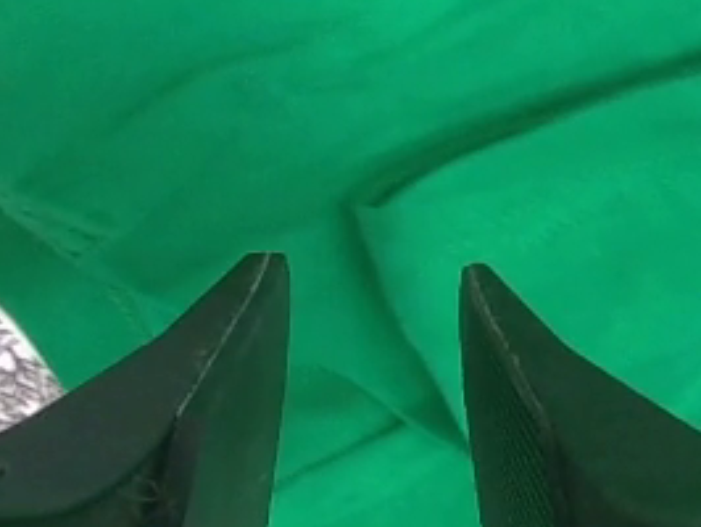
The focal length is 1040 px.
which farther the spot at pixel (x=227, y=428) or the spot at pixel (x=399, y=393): the spot at pixel (x=399, y=393)
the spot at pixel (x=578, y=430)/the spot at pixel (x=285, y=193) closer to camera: the spot at pixel (x=578, y=430)
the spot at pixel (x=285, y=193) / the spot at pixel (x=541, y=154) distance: 5 cm
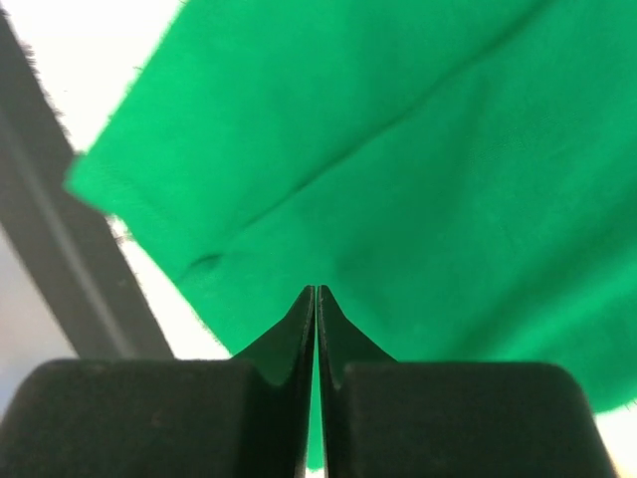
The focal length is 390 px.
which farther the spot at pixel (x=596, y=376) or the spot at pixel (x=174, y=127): the spot at pixel (x=174, y=127)
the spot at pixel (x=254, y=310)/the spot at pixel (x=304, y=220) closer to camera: the spot at pixel (x=304, y=220)
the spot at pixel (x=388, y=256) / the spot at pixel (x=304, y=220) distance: 4 cm
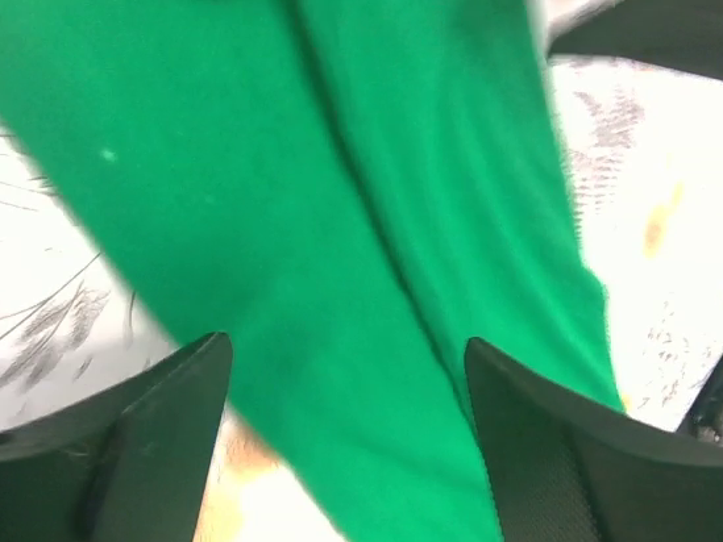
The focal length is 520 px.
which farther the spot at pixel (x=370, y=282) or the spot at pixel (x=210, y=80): the spot at pixel (x=370, y=282)
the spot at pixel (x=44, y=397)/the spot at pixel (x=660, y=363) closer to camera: the spot at pixel (x=44, y=397)
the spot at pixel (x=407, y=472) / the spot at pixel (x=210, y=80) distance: 19 cm
